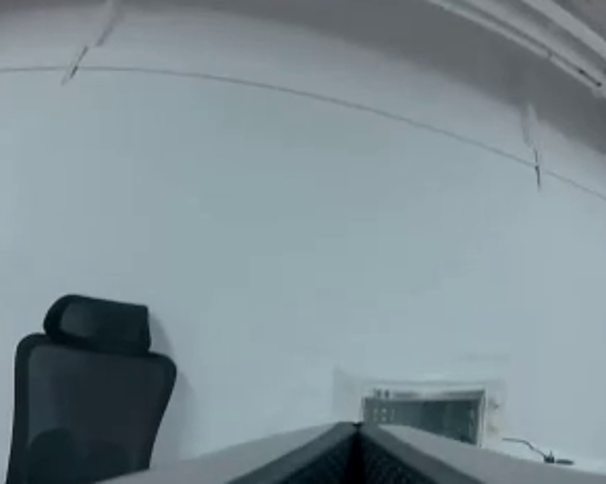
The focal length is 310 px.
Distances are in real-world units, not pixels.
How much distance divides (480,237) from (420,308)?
46.6cm

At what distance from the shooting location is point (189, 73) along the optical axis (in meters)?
1.296

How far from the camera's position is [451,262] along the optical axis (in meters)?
1.215

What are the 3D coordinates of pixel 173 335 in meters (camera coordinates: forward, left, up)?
(1.002, 0.442, -0.305)

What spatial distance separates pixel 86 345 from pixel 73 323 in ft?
0.270

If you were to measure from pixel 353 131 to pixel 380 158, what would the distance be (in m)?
0.167

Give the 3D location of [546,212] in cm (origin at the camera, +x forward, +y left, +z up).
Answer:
(139.0, -130.6, 18.7)

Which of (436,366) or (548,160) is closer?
(436,366)

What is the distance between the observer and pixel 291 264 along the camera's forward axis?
1.121m

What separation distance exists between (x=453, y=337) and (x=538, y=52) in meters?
1.612

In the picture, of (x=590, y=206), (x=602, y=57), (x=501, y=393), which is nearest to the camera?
(x=501, y=393)

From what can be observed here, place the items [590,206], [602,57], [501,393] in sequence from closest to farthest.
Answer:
[501,393], [602,57], [590,206]

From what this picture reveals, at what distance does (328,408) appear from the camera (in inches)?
39.15

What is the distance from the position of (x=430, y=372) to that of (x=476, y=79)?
5.417ft

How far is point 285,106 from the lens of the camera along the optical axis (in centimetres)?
130.6

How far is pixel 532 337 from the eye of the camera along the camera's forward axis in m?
1.177

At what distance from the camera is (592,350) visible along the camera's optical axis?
3.970 ft

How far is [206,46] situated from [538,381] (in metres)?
2.215

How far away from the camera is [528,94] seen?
64.98 inches

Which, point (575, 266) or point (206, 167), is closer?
point (206, 167)

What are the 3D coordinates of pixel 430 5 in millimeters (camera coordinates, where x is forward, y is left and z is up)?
(1745, -793, 1621)

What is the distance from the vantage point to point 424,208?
1.265m
